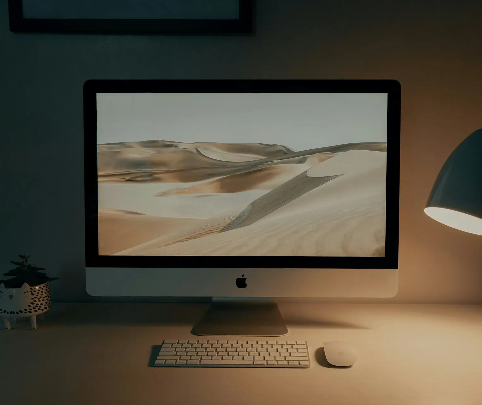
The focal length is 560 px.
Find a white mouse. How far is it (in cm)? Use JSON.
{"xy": [340, 353], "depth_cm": 99.2}
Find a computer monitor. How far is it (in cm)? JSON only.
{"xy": [243, 190], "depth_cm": 113.6}
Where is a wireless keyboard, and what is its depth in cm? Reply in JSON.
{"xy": [231, 354], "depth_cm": 100.0}
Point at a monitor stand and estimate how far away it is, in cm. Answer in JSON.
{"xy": [241, 318], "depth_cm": 115.9}
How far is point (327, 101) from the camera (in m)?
1.127
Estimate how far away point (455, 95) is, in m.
1.318
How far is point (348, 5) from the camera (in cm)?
130.1
